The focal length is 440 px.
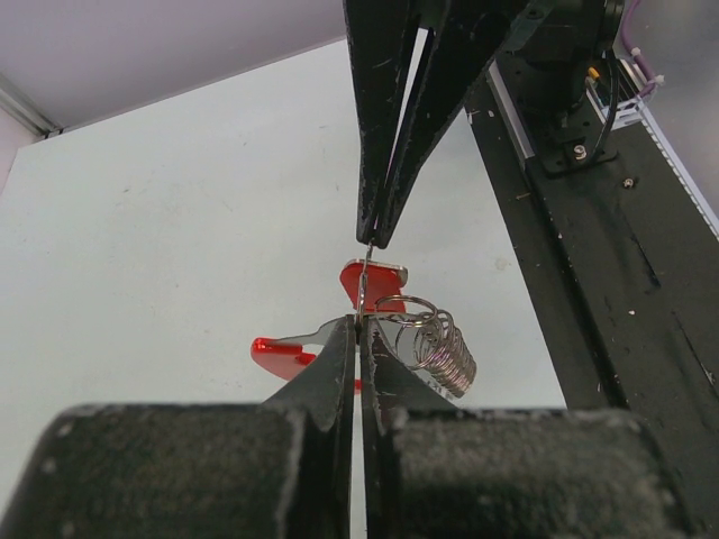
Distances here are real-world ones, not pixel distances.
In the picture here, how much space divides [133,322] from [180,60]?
0.447 m

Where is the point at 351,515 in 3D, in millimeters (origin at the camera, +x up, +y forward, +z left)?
(-41, 74, 2)

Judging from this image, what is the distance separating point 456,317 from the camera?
404 millimetres

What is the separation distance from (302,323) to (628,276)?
11.84 inches

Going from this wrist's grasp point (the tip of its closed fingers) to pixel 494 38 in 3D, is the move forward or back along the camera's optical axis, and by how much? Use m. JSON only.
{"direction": "back", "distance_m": 0.046}

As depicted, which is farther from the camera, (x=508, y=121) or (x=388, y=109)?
(x=508, y=121)

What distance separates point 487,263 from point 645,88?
257mm

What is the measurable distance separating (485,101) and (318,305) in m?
0.316

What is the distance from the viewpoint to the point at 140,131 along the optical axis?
25.68 inches

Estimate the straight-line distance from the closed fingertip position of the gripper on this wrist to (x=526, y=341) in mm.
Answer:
273

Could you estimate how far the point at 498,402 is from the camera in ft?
1.187

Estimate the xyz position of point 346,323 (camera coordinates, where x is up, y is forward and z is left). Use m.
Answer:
(-0.016, 0.134, 0.005)

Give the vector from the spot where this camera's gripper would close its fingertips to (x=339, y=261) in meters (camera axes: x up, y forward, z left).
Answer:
(0.030, 0.314, 0.023)

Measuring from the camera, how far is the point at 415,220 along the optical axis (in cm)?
46.2

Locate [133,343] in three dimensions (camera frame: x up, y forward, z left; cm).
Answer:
(-7.8, 48.2, 25.5)

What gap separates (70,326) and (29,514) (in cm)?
58.7

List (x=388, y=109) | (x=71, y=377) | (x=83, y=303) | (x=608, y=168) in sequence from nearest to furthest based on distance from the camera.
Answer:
(x=388, y=109) < (x=608, y=168) < (x=71, y=377) < (x=83, y=303)

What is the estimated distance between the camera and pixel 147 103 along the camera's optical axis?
754 millimetres

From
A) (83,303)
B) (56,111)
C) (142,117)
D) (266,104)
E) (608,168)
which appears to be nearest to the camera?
(608,168)

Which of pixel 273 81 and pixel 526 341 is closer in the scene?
pixel 526 341

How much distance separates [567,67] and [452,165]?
0.464 ft

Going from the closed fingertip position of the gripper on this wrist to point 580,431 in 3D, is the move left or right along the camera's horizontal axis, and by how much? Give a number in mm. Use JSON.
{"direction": "right", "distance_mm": 19}

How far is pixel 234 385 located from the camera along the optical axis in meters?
0.428

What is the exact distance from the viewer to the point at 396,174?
0.137 m

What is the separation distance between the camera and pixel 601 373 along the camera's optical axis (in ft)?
1.167

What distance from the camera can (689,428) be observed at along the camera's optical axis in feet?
1.037

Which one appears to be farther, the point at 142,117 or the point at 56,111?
the point at 56,111
